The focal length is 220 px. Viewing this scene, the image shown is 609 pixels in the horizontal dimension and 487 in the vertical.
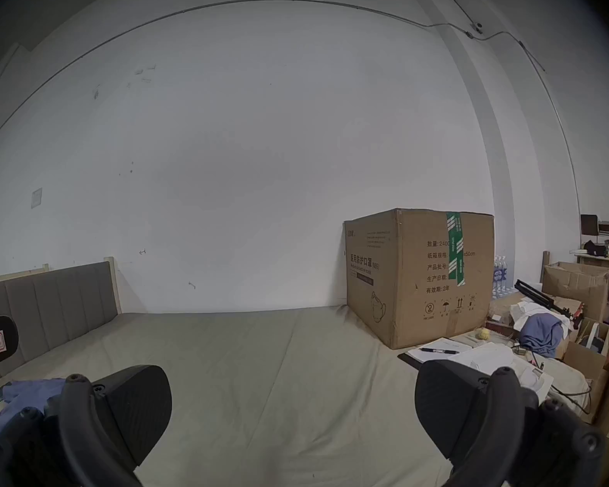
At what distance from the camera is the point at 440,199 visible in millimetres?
1360

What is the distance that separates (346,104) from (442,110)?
84.8 centimetres

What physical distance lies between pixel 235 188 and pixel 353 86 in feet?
3.570

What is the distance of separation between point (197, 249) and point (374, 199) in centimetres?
109.5

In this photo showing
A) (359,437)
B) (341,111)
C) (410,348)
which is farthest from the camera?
(341,111)

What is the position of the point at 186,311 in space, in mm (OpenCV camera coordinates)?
(-717, 404, 1166)

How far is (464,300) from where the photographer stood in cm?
71.7

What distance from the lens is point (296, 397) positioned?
462 mm

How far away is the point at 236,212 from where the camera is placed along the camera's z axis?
1.208 meters

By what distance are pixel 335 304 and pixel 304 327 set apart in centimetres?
38.7

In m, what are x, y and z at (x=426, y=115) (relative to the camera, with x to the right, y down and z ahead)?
(0.934, -0.979, 1.341)

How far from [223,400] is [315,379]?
0.856 feet

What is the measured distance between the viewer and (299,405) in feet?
1.421

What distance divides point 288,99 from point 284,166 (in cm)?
48.6

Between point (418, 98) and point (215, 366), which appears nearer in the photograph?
point (215, 366)

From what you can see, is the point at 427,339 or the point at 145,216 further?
the point at 145,216

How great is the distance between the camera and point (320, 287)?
127.3cm

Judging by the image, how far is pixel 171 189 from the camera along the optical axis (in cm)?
115.0

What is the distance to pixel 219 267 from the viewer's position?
119.7 cm

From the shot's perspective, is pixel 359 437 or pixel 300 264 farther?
pixel 300 264

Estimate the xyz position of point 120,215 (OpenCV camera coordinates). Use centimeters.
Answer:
(-118.8, -21.3, 109.7)

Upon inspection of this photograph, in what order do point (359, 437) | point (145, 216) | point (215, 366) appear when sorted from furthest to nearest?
point (145, 216), point (215, 366), point (359, 437)

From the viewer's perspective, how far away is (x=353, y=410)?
0.405m
